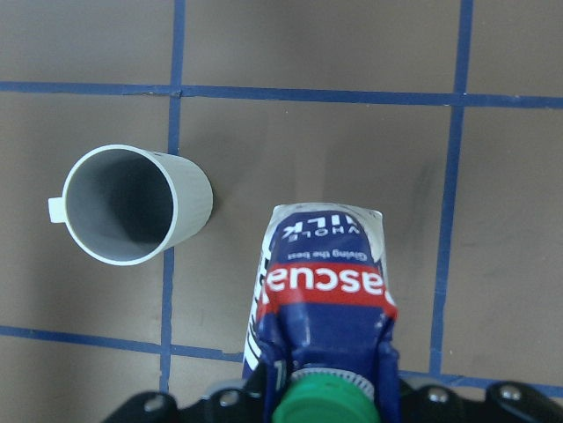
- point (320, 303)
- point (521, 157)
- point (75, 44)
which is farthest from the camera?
point (75, 44)

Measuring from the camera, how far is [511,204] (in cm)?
33.5

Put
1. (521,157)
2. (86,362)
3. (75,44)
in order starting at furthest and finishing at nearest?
1. (86,362)
2. (75,44)
3. (521,157)

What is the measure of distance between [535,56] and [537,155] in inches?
3.07

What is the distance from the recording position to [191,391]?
0.387m

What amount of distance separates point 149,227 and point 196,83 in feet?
0.446

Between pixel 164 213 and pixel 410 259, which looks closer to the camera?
pixel 410 259

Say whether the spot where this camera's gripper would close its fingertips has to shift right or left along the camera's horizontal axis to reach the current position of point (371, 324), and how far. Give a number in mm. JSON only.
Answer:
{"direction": "right", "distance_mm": 19}

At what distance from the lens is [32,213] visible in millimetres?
393

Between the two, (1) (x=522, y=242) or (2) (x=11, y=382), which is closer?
(1) (x=522, y=242)

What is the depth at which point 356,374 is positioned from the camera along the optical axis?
0.131 meters

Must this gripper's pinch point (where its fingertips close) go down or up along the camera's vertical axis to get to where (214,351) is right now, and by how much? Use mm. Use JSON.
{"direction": "down", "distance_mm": 72}

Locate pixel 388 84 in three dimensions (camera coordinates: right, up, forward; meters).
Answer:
(0.087, 0.106, 0.339)

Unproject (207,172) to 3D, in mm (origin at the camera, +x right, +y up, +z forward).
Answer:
(-68, 35, 367)

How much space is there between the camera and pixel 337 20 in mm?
340

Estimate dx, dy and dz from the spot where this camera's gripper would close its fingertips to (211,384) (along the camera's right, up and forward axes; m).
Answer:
(-0.079, -0.104, 0.223)

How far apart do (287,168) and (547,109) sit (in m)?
0.215

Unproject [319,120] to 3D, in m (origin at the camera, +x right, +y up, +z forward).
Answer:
(0.031, 0.078, 0.349)

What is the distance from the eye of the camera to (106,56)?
14.53 inches

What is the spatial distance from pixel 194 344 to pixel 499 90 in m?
0.343

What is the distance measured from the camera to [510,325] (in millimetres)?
343

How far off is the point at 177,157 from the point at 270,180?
0.268 ft

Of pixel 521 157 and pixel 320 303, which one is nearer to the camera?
pixel 320 303

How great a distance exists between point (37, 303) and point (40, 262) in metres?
0.042

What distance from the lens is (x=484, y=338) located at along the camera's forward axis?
347 mm

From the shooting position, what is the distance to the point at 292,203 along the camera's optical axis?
358 millimetres

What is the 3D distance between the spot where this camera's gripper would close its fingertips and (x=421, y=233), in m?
0.218
